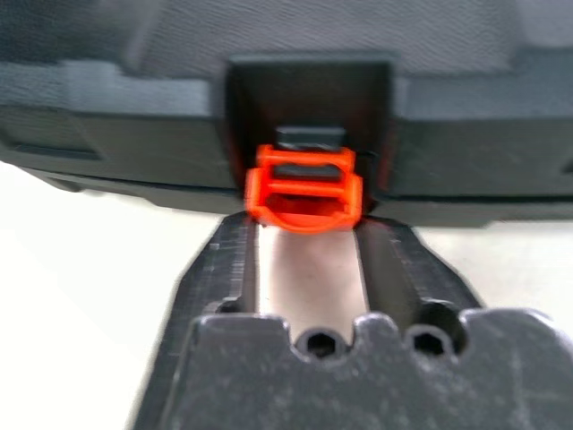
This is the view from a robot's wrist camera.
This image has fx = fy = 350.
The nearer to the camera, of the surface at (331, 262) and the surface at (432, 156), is the surface at (432, 156).
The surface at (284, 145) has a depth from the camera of 8.7 cm.
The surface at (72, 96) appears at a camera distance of 8.2 cm.
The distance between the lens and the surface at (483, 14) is 7.5 cm.
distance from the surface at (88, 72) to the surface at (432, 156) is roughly 8.1 cm
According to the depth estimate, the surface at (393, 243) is 7.9 cm from the camera.
